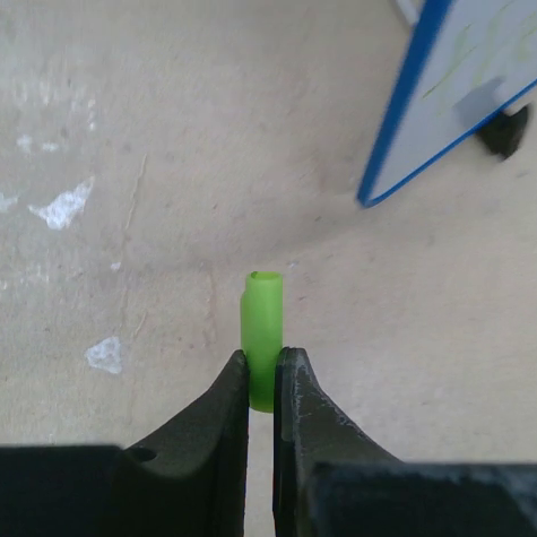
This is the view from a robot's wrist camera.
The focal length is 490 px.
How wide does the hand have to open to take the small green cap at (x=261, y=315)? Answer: 0.012 meters
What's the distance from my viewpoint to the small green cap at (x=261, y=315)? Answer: 0.139 meters
